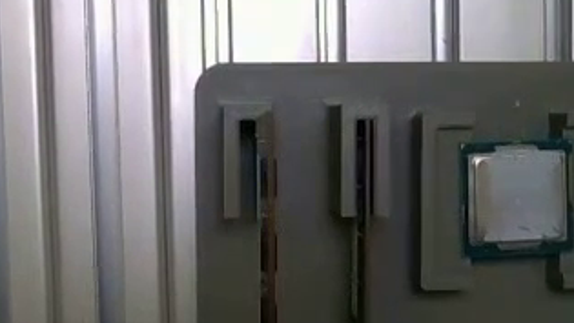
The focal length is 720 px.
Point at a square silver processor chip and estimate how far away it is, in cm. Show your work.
Position in the image: (518, 197)
Edge pixels: (519, 145), (519, 249)
Apparent span = 249 − 145 = 104 px
Real span ≈ 3.4 cm
Distance = focal length × real span ÷ apparent span = 720 × 3.4 ÷ 104 = 23.5 cm
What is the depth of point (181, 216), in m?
0.247
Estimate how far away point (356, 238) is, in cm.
23.9
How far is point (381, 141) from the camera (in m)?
0.221
